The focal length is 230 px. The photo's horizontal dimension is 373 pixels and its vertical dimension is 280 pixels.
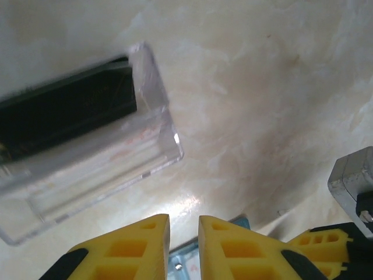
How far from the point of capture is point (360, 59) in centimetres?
24.5

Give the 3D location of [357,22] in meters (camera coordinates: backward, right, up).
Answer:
(-0.235, 0.181, 0.123)

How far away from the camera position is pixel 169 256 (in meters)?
0.20

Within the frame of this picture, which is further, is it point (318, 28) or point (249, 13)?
point (318, 28)

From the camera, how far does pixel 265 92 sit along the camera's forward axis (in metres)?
0.21

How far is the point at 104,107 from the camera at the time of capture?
0.12 metres

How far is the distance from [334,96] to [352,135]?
57mm

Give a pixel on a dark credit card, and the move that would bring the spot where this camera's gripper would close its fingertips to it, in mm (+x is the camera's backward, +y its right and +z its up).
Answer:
(64, 116), offset (-22, -61, 47)

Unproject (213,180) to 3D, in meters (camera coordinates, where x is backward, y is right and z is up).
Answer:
(-0.205, 0.027, -0.034)

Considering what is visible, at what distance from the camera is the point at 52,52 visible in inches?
5.75

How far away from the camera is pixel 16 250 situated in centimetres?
15.7

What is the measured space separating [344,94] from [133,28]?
22.9 cm

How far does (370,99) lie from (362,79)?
29mm

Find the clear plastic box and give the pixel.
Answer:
(116, 169)

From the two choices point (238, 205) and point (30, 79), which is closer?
point (30, 79)

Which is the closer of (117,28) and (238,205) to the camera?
(117,28)

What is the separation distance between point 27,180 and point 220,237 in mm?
142

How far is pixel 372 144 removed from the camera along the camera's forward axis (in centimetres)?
27.7

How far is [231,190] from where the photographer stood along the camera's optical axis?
21.4 cm
